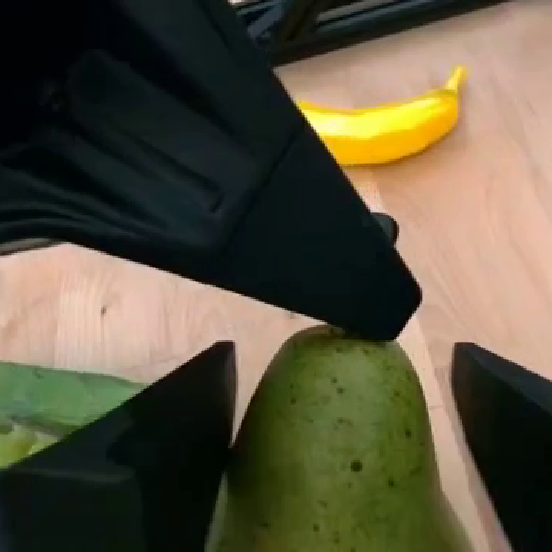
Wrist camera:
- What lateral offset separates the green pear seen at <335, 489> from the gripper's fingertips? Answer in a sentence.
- The lateral shift required before the jaws line up with the green pear seen at <335, 489> is 5 millimeters left.
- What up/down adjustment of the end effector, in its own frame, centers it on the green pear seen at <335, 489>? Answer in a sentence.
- For the arm to point straight at the green pear seen at <335, 489>, its up/down shift in the gripper's own frame is 4 millimeters down.
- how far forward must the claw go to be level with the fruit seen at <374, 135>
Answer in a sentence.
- The axial distance from the jaws to the fruit seen at <374, 135> is 240 millimeters.
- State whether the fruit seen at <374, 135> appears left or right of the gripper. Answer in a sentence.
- The lateral correction needed for the fruit seen at <374, 135> is to the right.
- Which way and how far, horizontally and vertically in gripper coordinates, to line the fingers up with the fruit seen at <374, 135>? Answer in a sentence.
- The sideways and vertical offset from the gripper's axis to the fruit seen at <374, 135> is 34 millimeters right and 34 millimeters up.
